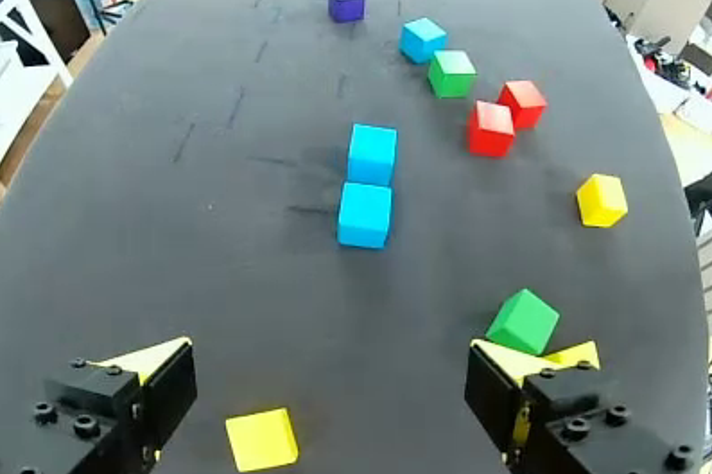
dist the blue cube seen at (366, 207) to the green cube seen at (524, 320) (inches)? Digits only.
=> 4.7
Does a 2 inches opening suffice to grasp the blue cube seen at (366, 207) across its width? Return a boolean.
=> true
